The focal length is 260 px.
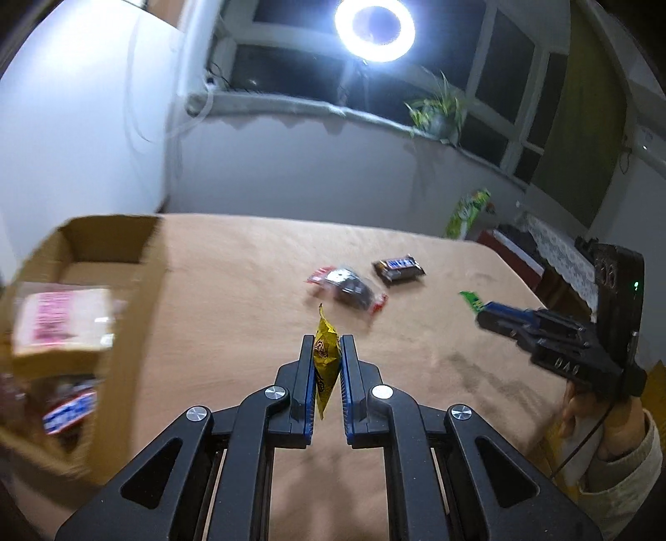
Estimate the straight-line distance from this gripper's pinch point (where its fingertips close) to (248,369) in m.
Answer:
0.101

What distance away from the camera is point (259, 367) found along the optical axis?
200 millimetres

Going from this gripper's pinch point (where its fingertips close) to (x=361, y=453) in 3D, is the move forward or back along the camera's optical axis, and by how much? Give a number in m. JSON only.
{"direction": "forward", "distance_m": 0.028}

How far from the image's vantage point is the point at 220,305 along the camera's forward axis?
0.241m

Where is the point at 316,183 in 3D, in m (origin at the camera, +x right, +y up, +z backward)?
(-0.037, 0.305, -0.796)

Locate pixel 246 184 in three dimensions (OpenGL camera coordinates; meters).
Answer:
(-0.256, 0.293, -0.738)

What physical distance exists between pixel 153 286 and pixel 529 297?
62.5cm

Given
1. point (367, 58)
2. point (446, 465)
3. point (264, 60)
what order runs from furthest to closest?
1. point (264, 60)
2. point (367, 58)
3. point (446, 465)

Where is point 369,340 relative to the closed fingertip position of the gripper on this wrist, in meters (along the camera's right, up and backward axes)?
(0.042, -0.029, -0.123)

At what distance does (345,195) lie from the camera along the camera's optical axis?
848 mm

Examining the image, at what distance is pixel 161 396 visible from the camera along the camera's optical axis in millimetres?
151

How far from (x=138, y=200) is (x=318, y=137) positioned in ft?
1.780

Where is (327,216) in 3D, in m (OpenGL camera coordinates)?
(0.000, 0.213, -0.881)

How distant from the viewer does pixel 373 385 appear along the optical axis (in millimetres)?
85

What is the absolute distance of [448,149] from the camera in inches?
31.93

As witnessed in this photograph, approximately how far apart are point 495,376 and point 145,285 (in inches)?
14.81

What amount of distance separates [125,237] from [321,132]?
653 mm

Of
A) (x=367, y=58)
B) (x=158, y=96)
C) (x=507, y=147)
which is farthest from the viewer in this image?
(x=507, y=147)

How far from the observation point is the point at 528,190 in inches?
38.20

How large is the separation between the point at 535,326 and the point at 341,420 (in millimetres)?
172

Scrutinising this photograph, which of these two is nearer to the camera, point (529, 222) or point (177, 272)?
point (177, 272)

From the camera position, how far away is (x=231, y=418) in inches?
2.85

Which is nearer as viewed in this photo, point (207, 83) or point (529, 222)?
point (207, 83)

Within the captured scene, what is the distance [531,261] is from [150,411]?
3.970 feet

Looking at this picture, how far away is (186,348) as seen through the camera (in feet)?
0.631

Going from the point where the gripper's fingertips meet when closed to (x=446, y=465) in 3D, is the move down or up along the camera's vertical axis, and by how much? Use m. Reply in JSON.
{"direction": "down", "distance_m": 0.025}

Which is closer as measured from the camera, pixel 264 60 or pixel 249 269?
pixel 249 269
